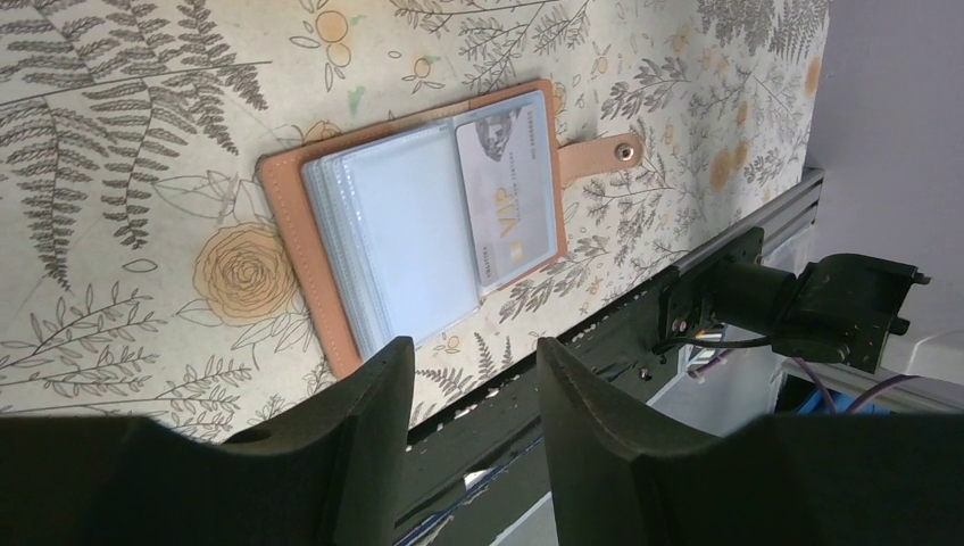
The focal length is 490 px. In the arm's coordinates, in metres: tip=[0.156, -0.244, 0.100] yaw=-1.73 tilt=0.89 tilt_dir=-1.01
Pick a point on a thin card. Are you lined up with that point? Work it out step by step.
Thin card: at (507, 171)
Going straight down, the gripper lands at: (353, 278)
Error right in the image ≈ 0.092 m
Error up in the image ≈ 0.036 m
Image right, in the arm's axes = (cos(yaw), sin(yaw)) = (cos(-1.73), sin(-1.73)) = (-0.159, -0.987)
Image up, in the arm's axes = (-sin(yaw), cos(yaw)) = (0.987, -0.159)
Move = error right × image right + error up × image up = 0.092 × (-0.159, -0.987) + 0.036 × (0.987, -0.159) = (0.021, -0.097) m
Target = tip + move = (0.156, -0.244) + (0.021, -0.097) = (0.177, -0.341) m
Length of the move = √(0.021² + (-0.097)²) = 0.099 m
Lined up (within 0.02 m)? 0.099 ≥ 0.02, so no
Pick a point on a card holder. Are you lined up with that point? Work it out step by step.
Card holder: at (309, 230)
Going straight down, the gripper lands at: (353, 278)
Error right in the image ≈ -0.014 m
Error up in the image ≈ 0.021 m
Image right, in the arm's axes = (cos(yaw), sin(yaw)) = (cos(-1.73), sin(-1.73)) = (-0.159, -0.987)
Image up, in the arm's axes = (-sin(yaw), cos(yaw)) = (0.987, -0.159)
Move = error right × image right + error up × image up = -0.014 × (-0.159, -0.987) + 0.021 × (0.987, -0.159) = (0.023, 0.010) m
Target = tip + move = (0.156, -0.244) + (0.023, 0.010) = (0.179, -0.234) m
Length of the move = √(0.023² + 0.010²) = 0.025 m
Lined up (within 0.02 m)? 0.025 ≥ 0.02, so no
